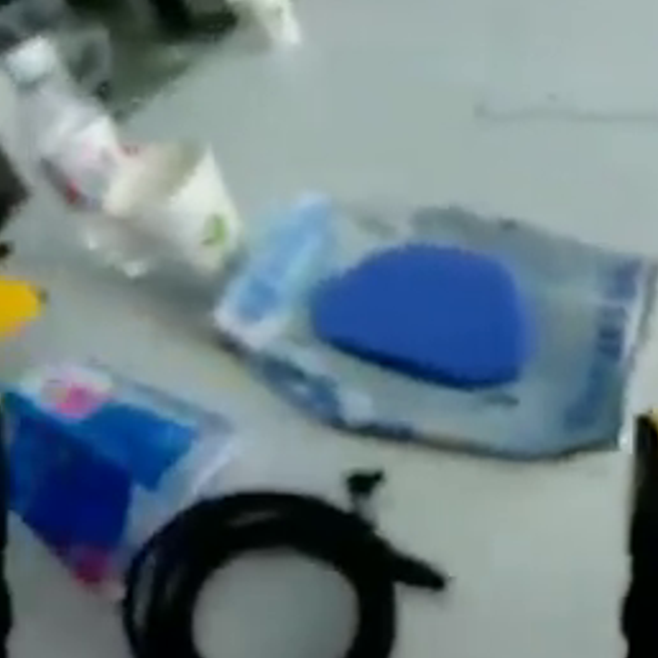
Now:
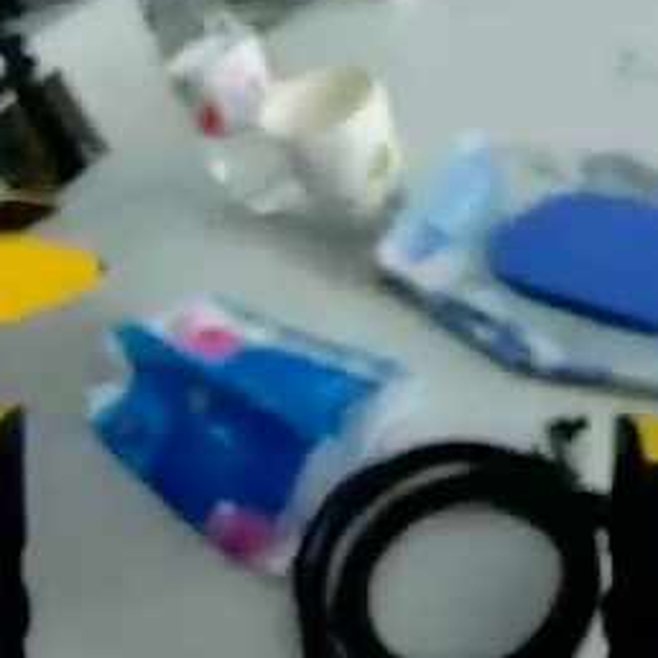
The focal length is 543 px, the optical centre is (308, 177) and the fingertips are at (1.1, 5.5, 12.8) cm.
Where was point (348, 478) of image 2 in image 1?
[168, 522]
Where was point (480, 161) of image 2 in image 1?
[313, 220]
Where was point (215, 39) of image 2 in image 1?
[69, 119]
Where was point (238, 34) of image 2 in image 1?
[90, 114]
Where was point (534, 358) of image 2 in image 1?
[344, 413]
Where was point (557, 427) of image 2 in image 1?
[354, 479]
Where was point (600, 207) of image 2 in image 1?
[426, 260]
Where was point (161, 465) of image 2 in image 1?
[35, 508]
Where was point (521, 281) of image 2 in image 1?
[340, 339]
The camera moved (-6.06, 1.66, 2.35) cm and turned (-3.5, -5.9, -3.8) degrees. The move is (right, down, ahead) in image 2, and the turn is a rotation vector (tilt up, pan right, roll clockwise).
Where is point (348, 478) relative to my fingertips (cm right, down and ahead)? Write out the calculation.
Match in image 1: (168, 522)
Lens distortion: too large to triangulate
Depth ≈ 16.6 cm
Right of the camera ≈ 1.4 cm
Down from the camera ≈ 10.4 cm
Offset = (right, down, depth) - fingertips = (1.4, 10.4, 16.6) - (1.1, 5.5, 12.8) = (0.3, 4.9, 3.8) cm
Would closing now pinch that exact spot? no
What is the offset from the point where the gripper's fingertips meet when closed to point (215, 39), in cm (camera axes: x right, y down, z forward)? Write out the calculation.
Match in image 1: (69, 119)
Lens distortion: too large to triangulate
Depth ≈ 29.9 cm
Right of the camera ≈ -5.3 cm
Down from the camera ≈ -7.9 cm
Offset = (right, down, depth) - fingertips = (-5.3, -7.9, 29.9) - (1.1, 5.5, 12.8) = (-6.4, -13.4, 17.1) cm
Would closing now pinch that exact spot? no
